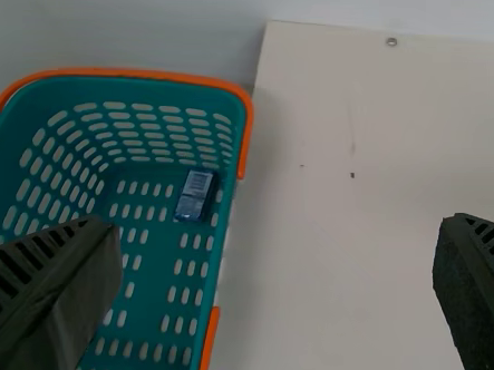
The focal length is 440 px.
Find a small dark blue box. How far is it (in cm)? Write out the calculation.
Pixel: (195, 197)
Opposite edges: (189, 221), (206, 170)
Size in the image = sqrt((206 - 189)**2 + (221 - 170)**2) = 54 px
Physical size ~ 7.8 cm
Distance = focal length * physical size / size in the image = 440 * 7.8 / 54 = 63.6 cm
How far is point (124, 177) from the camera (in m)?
0.636
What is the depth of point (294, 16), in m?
0.578
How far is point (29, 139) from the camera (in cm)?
47.8
